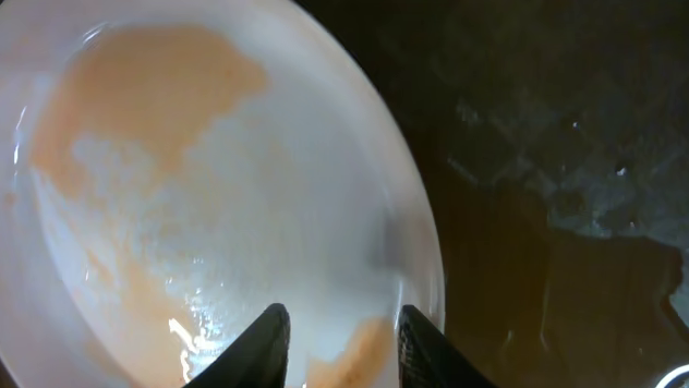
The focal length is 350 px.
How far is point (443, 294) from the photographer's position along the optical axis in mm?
108

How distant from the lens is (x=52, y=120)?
139mm

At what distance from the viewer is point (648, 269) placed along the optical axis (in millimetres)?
91

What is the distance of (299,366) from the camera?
12.5 cm

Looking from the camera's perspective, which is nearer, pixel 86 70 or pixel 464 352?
pixel 464 352

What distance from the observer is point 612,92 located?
8.7cm

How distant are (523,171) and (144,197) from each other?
0.425ft

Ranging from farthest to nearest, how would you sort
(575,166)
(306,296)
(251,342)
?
(306,296) → (575,166) → (251,342)

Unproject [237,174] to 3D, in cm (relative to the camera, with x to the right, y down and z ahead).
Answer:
(-3.6, -0.6, 12.0)

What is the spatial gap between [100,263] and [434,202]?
5.33 inches

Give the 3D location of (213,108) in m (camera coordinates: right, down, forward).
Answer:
(-0.044, -0.029, 0.118)

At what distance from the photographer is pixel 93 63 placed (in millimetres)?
129

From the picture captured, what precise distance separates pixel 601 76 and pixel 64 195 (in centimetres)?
19.0

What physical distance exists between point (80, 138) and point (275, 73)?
8.8 cm

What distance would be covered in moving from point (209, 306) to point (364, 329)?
0.06m

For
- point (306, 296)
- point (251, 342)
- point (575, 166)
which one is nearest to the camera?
point (251, 342)

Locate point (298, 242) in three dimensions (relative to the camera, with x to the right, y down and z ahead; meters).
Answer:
(-0.015, 0.016, 0.117)

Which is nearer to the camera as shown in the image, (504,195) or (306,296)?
(504,195)

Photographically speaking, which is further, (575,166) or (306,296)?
(306,296)

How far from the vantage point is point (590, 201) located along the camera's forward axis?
3.64 inches

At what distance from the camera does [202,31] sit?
0.371ft

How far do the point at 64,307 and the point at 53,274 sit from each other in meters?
0.02

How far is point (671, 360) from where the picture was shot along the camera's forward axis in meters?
0.09
